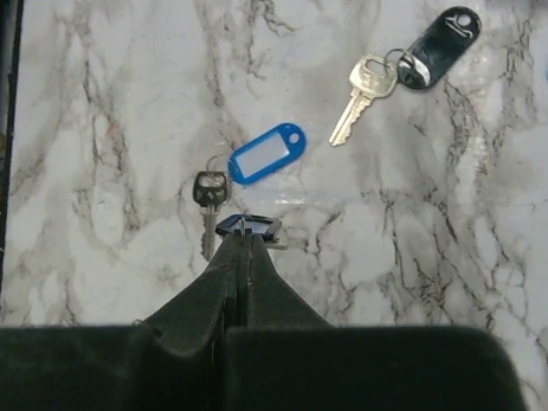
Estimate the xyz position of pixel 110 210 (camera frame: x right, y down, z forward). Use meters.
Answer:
(-0.107, 0.003, 0.301)

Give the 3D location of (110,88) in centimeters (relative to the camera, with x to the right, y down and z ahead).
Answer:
(-11.0, -7.9, 30.7)

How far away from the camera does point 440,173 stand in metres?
0.232

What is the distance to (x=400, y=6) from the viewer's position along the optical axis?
24.2cm

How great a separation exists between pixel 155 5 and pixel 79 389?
30.9cm

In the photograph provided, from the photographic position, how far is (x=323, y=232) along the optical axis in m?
0.251

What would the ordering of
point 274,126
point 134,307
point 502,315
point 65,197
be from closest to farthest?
1. point 502,315
2. point 274,126
3. point 134,307
4. point 65,197

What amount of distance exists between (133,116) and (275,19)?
0.362 feet

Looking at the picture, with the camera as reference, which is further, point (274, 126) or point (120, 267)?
point (120, 267)

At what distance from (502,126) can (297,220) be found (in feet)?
0.370

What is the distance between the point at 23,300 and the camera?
0.324 m

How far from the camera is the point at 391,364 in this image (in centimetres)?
3.3

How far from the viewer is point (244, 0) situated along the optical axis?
10.80 inches

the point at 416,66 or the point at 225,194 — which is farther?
the point at 225,194

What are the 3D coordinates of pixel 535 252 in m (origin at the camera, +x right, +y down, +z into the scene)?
(0.120, 0.022, 0.216)

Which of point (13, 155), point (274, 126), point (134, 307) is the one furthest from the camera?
point (13, 155)

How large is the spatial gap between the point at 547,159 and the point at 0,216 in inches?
13.98

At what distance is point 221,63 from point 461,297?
18.5 centimetres

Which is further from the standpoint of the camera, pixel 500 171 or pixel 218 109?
pixel 218 109

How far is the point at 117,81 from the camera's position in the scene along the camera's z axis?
0.305m

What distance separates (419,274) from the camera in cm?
23.4

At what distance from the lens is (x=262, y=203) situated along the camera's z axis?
0.265 metres

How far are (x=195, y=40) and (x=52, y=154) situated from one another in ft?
0.432
